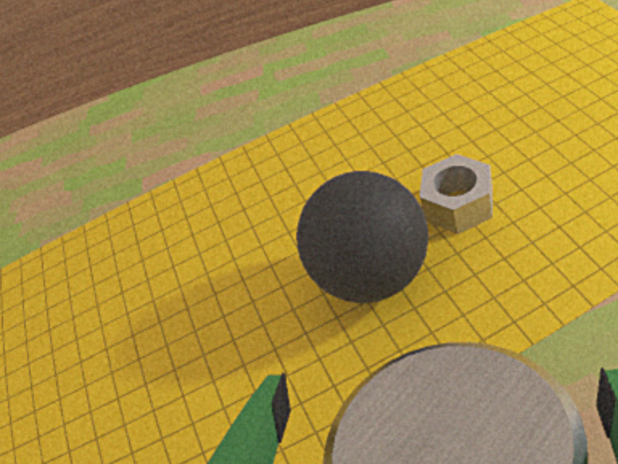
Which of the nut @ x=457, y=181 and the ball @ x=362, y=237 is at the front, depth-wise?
ball

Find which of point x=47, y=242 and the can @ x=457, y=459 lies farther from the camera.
point x=47, y=242

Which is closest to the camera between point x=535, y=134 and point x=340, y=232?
point x=340, y=232

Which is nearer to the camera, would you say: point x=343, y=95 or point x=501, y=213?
point x=501, y=213

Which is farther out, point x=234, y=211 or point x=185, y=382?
point x=234, y=211

